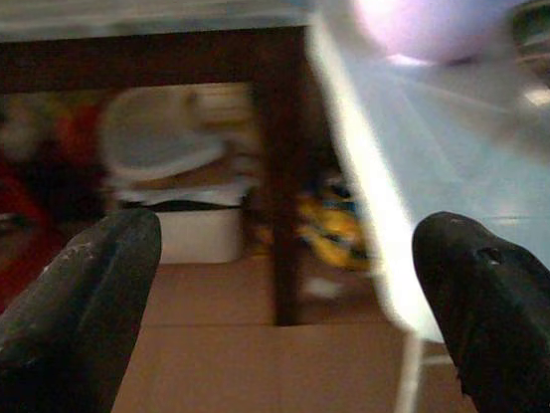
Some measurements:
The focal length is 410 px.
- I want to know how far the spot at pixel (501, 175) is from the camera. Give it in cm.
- About 20.6 centimeters.
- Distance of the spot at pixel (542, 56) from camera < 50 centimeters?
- Yes.
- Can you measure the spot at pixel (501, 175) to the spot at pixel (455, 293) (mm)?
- About 149 millimeters.
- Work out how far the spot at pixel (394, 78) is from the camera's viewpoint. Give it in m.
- About 0.309 meters.
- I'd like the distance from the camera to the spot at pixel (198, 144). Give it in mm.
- About 1004 millimeters.
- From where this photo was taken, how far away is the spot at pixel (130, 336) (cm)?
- About 8.0 centimeters.
